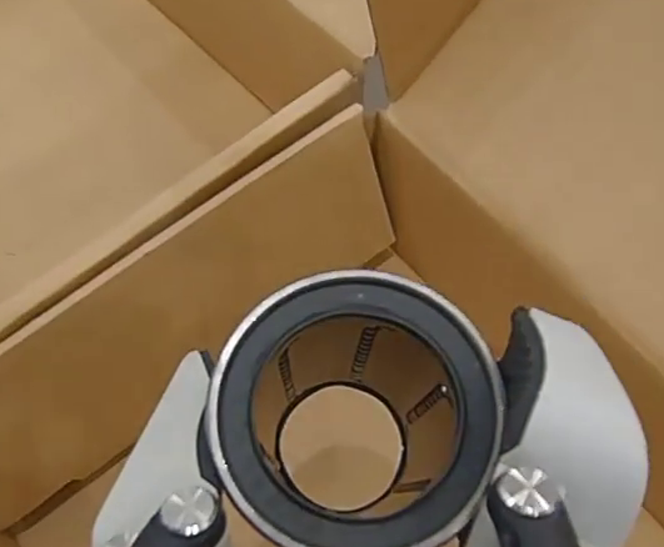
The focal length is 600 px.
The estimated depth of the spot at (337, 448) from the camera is 9.3 inches.
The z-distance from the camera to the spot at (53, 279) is 8.0 inches.
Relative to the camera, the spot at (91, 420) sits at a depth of 8.7 inches.
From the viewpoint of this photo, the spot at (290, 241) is 9.2 inches away.
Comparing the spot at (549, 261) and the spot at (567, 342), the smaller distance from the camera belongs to the spot at (567, 342).
